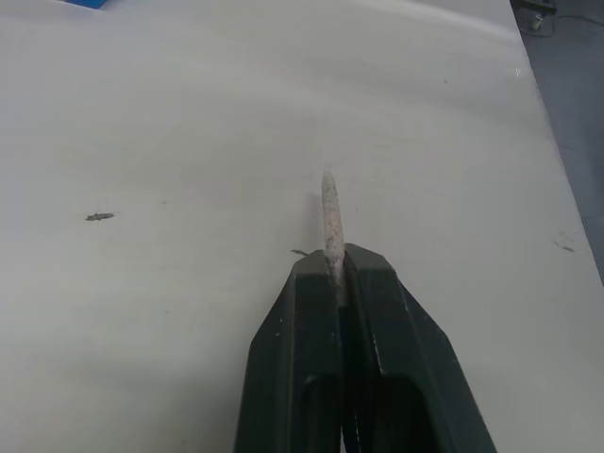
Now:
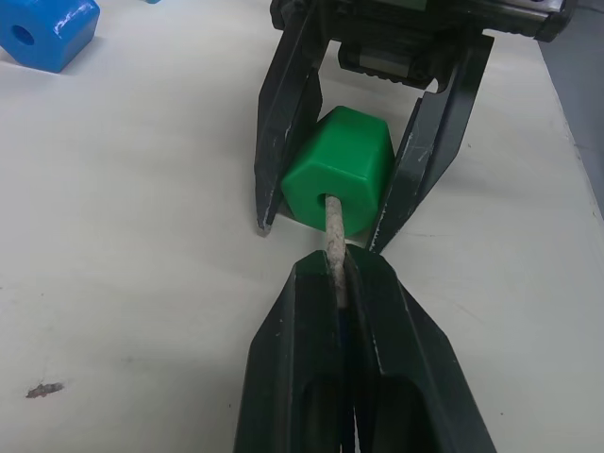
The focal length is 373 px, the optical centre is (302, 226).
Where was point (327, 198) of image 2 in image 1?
moved
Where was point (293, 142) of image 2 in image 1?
moved
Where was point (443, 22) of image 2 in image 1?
out of view
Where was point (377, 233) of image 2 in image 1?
moved
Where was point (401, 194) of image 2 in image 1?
moved
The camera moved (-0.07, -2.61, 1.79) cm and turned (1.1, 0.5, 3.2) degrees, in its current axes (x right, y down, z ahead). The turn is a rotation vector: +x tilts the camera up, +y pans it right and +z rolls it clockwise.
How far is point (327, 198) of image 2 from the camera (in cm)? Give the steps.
Match in image 1: it moved, so can't triangulate
Depth by eye: about 11.4 cm
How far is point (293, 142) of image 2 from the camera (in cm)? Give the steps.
Match in image 1: it moved, so can't triangulate
Depth by eye: about 11.6 cm
